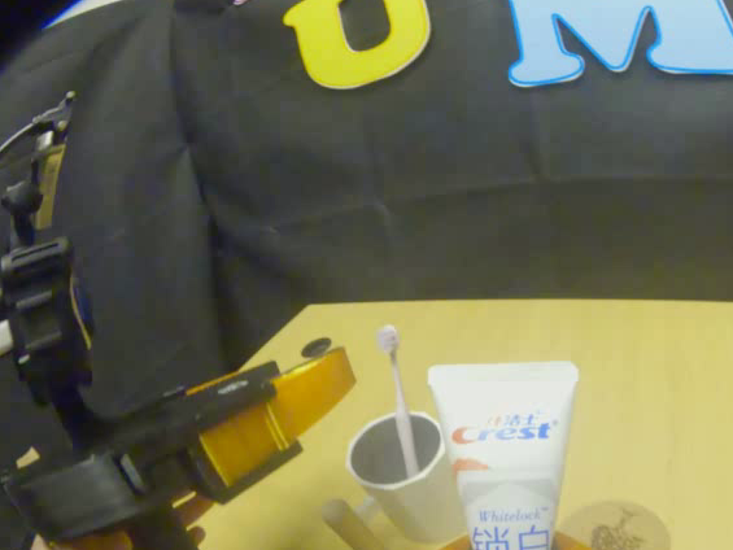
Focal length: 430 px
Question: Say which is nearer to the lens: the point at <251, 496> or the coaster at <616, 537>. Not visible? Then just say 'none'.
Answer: the coaster at <616, 537>

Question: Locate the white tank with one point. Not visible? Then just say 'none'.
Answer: none

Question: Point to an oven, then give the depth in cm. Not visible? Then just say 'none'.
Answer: none

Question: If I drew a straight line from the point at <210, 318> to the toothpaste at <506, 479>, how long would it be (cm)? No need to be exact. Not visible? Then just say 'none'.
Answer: approx. 109 cm

